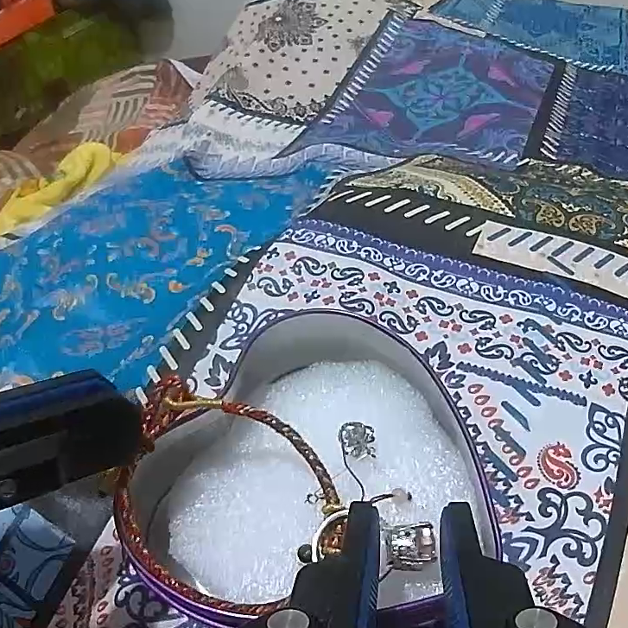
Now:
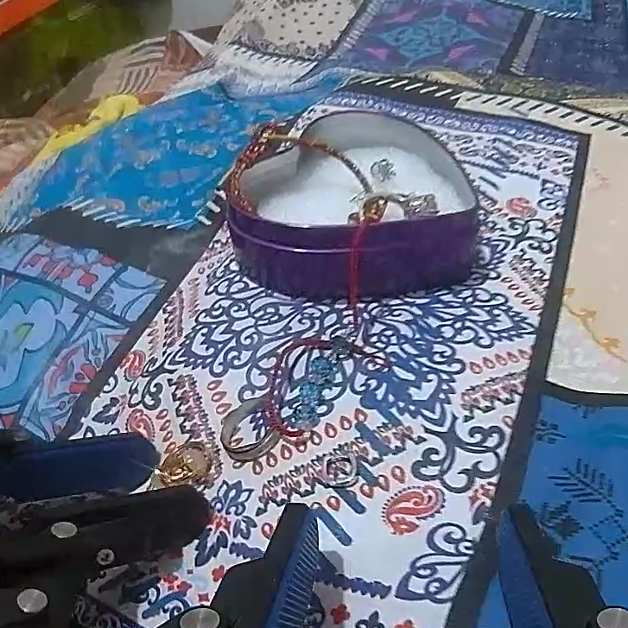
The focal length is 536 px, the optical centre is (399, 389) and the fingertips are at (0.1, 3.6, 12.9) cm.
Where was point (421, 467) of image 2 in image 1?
out of view
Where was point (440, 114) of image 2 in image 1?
[452, 267]
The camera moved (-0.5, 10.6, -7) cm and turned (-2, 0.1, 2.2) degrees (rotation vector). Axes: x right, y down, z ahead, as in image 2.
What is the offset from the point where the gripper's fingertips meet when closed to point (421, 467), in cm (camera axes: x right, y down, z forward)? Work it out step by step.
In image 1: out of view, so can't triangulate
Estimated depth ≈ 15.3 cm
Right of the camera = (x - centre x) * depth / focal length = (421 - 399) * 15.3 / 536 = 0.6 cm
Down from the camera = (y - centre y) * depth / focal length = (467 - 389) * 15.3 / 536 = 2.2 cm
Offset = (right, down, depth) - fingertips = (0.6, 2.2, 15.3) - (0.1, 3.6, 12.9) = (0.5, -1.4, 2.4) cm
Between the fingers? no
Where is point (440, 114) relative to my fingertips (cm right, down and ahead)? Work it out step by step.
In image 1: (452, 267)
Lens distortion: too large to triangulate
Estimated depth ≈ 29.5 cm
Right of the camera ≈ 2.5 cm
Down from the camera ≈ -16.7 cm
Offset = (right, down, depth) - fingertips = (2.5, -16.7, 29.5) - (0.1, 3.6, 12.9) = (2.4, -20.3, 16.6) cm
Between the fingers? no
